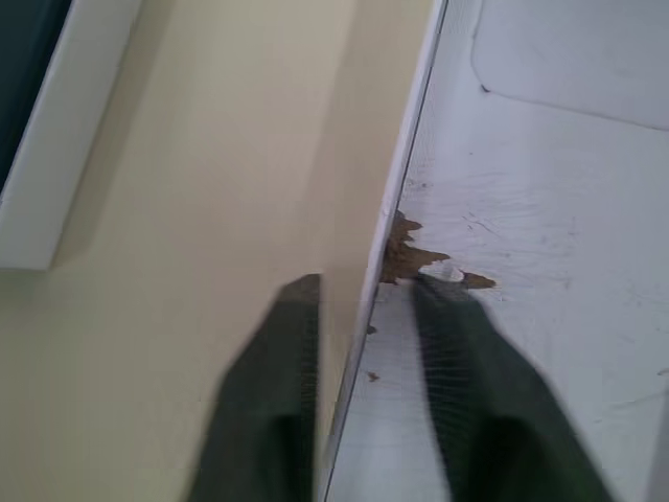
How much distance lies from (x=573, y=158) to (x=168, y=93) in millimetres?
121

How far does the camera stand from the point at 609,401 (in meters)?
0.109

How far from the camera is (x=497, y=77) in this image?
0.395 feet

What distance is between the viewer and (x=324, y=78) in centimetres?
12.6

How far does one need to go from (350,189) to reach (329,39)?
5.0 centimetres

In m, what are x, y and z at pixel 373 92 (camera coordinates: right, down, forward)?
(0.013, -0.047, 0.122)

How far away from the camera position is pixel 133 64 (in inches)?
5.04

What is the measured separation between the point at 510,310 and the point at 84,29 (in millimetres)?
140

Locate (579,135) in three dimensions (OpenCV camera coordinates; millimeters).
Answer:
(73, -33, 118)

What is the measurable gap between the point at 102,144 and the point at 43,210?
25 mm

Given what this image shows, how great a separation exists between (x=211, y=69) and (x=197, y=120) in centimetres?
2.0

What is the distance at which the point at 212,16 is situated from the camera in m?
0.131

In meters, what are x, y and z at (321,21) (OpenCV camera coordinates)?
(-0.002, -0.071, 0.128)

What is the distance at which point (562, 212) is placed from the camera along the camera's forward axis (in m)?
0.115

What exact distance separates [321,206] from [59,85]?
3.00 inches

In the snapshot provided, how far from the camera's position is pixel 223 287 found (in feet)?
0.380

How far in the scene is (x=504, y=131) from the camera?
0.389 feet

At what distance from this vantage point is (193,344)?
4.40 inches
